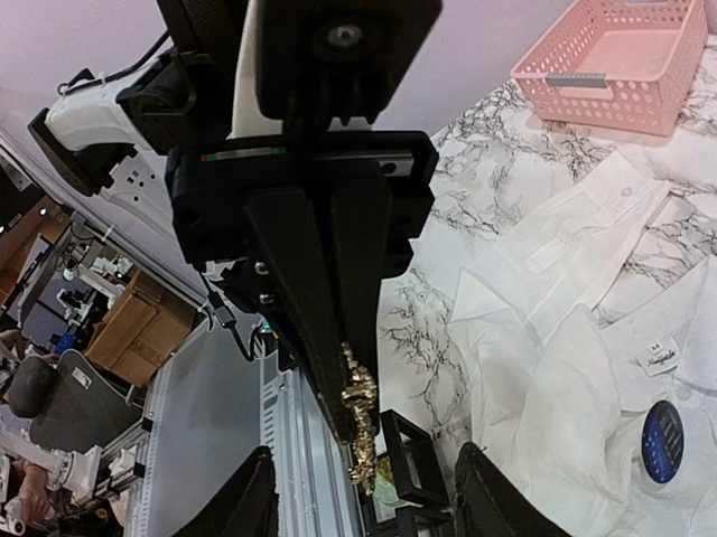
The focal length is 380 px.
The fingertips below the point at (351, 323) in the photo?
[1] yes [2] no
[1]
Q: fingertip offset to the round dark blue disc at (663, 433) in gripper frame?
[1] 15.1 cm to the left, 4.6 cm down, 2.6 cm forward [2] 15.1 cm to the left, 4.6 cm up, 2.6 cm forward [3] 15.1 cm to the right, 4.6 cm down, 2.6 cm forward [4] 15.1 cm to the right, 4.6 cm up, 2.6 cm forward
[3]
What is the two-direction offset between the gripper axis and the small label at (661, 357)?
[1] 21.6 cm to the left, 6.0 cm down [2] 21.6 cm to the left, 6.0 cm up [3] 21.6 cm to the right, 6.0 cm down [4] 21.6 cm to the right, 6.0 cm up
[3]
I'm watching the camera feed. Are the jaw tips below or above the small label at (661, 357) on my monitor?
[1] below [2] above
[1]
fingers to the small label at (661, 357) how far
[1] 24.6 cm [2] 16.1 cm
[1]
